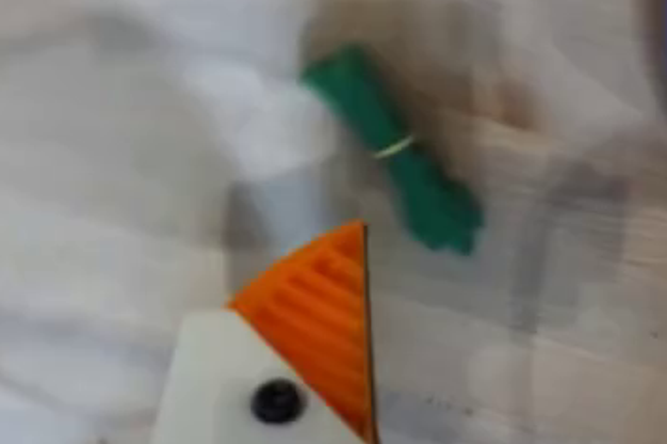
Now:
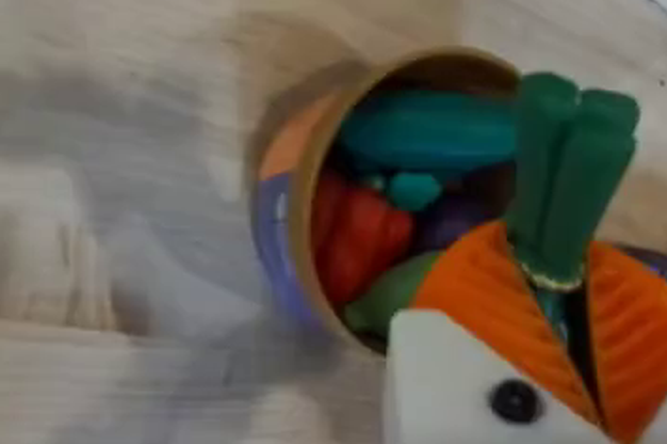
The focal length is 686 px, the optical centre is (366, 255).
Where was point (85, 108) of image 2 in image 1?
out of view
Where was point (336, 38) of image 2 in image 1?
out of view
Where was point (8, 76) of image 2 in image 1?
out of view
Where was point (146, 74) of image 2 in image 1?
out of view
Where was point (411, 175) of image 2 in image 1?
out of view
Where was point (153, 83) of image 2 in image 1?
out of view
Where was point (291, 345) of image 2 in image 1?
out of view
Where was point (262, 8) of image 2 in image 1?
out of view
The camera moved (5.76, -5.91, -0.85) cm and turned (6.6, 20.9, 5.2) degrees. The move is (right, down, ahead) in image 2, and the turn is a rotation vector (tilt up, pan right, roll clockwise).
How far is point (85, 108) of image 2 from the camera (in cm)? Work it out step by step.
In image 1: out of view, so can't triangulate
Estimated depth ≈ 31.8 cm
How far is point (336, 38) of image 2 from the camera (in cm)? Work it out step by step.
In image 1: out of view, so can't triangulate
Estimated depth ≈ 38.2 cm
